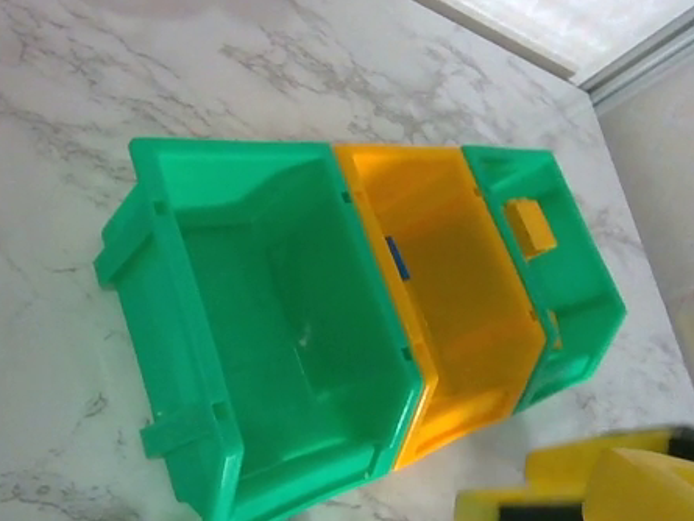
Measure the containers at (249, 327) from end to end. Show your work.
Actual size ≈ 18.5 cm
Edge pixels: (175, 141), (318, 499)
Size in pixels = √((318 - 175)² + (499 - 141)²) = 386 px
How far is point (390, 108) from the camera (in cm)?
52.5
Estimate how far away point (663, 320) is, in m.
0.67
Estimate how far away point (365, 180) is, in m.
0.38
